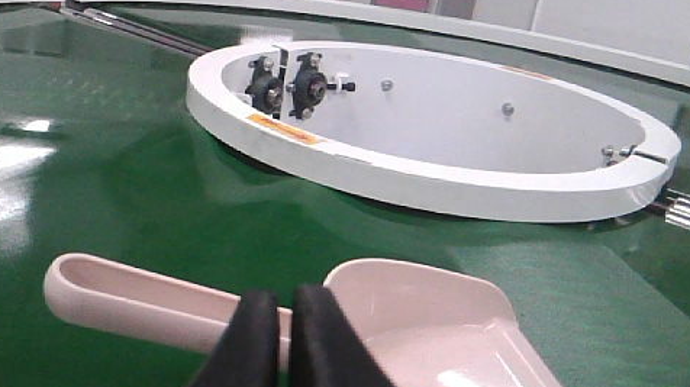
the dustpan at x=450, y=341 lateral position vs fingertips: 106 millimeters right
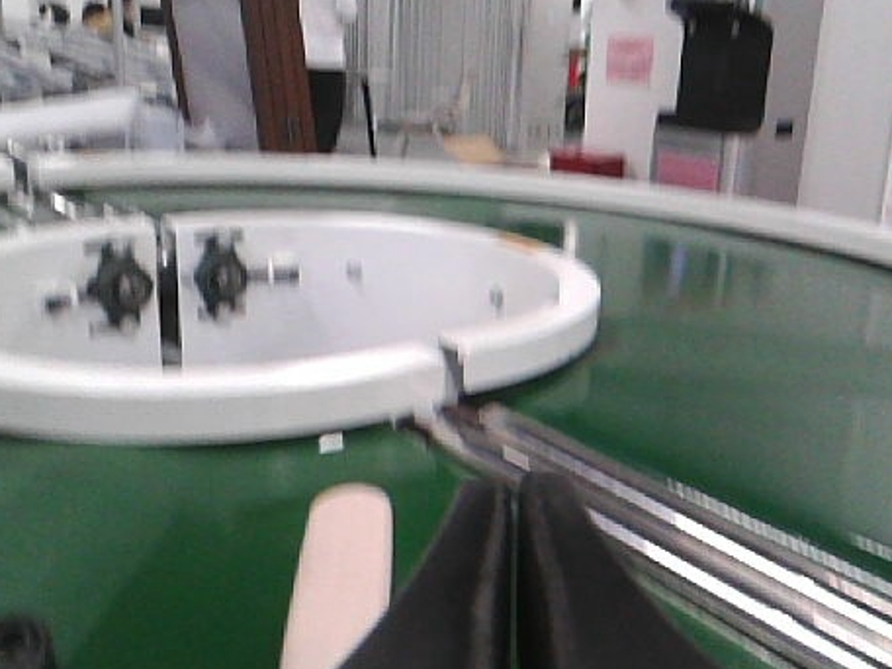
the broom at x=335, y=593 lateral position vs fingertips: 63 millimeters left
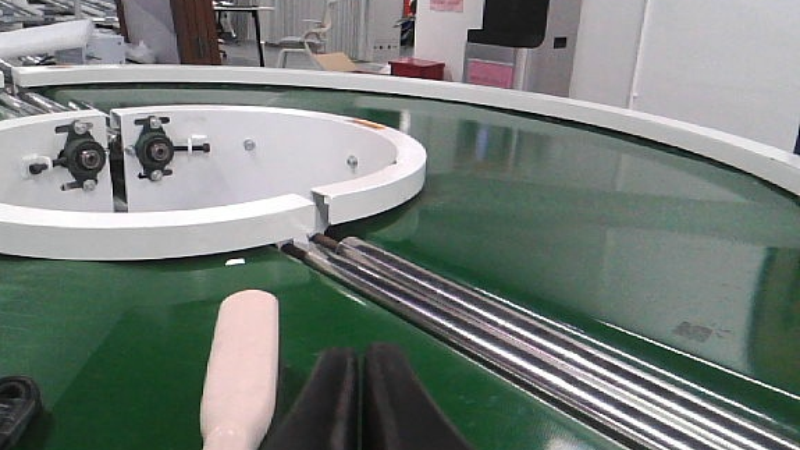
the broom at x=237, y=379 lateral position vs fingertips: 58 millimeters left
